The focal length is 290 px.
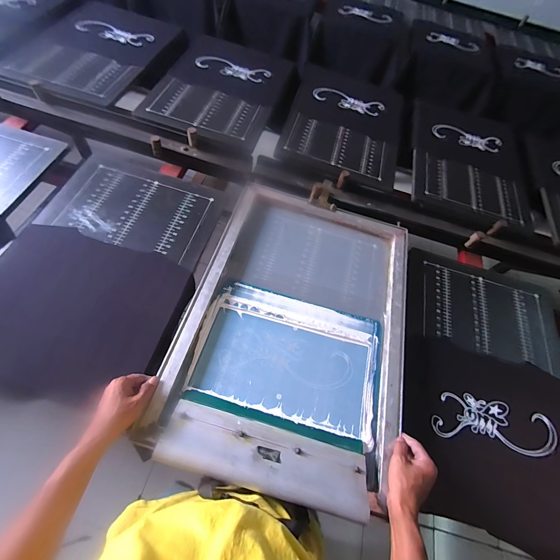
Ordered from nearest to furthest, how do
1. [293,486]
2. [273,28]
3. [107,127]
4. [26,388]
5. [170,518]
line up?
[170,518] < [293,486] < [26,388] < [107,127] < [273,28]

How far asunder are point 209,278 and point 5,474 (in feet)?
4.362

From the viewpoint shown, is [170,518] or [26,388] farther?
[26,388]

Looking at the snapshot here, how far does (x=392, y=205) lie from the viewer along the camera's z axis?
0.863 meters

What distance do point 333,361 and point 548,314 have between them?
0.635 metres

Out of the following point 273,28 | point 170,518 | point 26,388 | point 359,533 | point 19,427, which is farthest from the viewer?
point 273,28

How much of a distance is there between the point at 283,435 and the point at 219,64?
1.223 metres

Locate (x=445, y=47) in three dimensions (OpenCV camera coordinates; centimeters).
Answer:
(80.3, -112.6, 142.2)

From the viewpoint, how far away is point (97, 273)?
0.716 metres

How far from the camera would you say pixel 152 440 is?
1.530 feet

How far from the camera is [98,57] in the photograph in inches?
38.54

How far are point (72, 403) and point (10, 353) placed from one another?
18.6 centimetres

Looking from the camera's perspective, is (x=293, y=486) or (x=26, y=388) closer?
(x=293, y=486)

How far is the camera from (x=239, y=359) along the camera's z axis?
580 millimetres

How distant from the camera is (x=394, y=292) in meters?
0.686

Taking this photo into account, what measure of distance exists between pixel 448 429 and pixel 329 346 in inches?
11.63

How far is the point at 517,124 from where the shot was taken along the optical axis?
1.491 meters

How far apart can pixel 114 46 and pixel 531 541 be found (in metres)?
2.014

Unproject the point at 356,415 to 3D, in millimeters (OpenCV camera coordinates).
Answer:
(150, 267, 559)

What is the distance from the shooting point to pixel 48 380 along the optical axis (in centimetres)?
68.8

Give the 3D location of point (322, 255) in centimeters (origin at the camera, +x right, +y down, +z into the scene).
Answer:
(11.1, -6.3, 74.1)

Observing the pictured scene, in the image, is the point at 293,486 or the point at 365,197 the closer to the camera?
the point at 293,486

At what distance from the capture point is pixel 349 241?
0.772 meters
